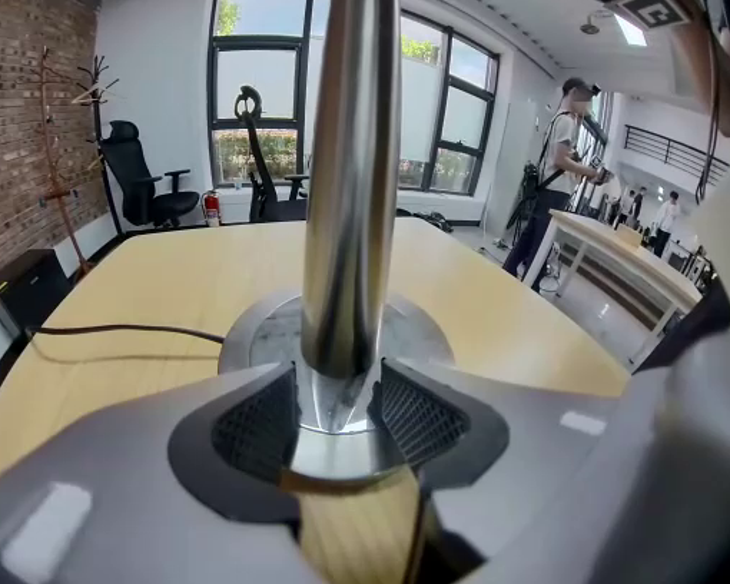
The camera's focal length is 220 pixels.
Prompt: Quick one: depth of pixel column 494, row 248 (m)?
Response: 2.431 m.

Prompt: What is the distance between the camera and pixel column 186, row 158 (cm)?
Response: It's roughly 128.5 cm from the lens.

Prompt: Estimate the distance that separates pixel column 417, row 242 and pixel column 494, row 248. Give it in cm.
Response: Looks like 260.0 cm.

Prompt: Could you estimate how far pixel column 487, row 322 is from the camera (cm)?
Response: I'd estimate 20.9 cm.

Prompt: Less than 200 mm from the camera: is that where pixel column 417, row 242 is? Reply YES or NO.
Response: NO.

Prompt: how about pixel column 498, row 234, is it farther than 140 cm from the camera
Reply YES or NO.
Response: YES.

